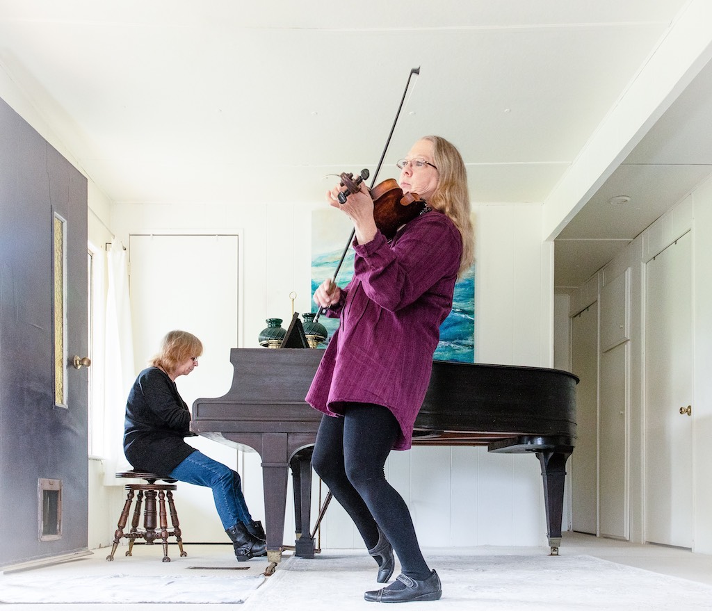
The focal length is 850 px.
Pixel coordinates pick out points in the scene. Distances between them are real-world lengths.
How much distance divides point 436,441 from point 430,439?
27cm

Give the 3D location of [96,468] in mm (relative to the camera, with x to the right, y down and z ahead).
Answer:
(-1577, 988, 5152)

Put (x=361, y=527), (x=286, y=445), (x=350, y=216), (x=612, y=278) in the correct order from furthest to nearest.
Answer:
(x=612, y=278), (x=286, y=445), (x=361, y=527), (x=350, y=216)

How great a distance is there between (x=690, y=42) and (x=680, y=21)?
0.15 m

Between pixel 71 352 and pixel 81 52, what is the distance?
4.28 ft

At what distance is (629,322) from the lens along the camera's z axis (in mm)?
6633

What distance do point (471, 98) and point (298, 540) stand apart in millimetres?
2310

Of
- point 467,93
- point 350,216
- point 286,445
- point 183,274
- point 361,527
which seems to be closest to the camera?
point 350,216

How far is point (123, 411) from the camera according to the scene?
527cm

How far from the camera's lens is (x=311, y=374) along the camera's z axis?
3229 mm

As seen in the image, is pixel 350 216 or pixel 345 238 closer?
pixel 350 216

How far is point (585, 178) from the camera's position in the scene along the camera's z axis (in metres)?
4.75

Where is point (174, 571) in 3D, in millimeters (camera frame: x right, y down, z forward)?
(-710, 1044, 3328)

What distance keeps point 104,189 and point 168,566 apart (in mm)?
2875

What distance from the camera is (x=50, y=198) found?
11.4 feet

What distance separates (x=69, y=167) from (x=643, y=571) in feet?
9.51

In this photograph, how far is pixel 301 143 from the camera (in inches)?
189

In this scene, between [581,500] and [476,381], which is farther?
[581,500]

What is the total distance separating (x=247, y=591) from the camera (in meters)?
2.58

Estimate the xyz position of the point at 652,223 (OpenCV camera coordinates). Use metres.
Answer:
(2.14, -0.59, 6.13)

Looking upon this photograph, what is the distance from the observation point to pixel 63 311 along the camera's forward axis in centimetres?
354

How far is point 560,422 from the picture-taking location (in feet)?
12.8

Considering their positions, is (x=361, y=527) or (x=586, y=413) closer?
(x=361, y=527)
